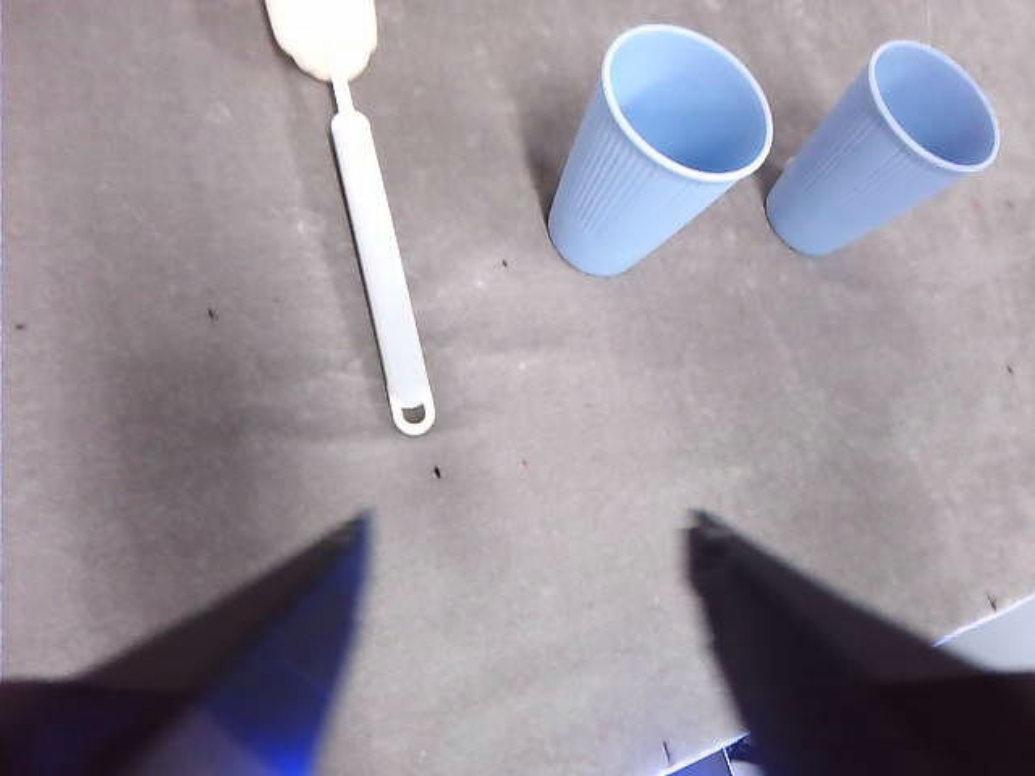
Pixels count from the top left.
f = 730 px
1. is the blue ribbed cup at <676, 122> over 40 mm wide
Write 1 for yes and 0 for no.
1
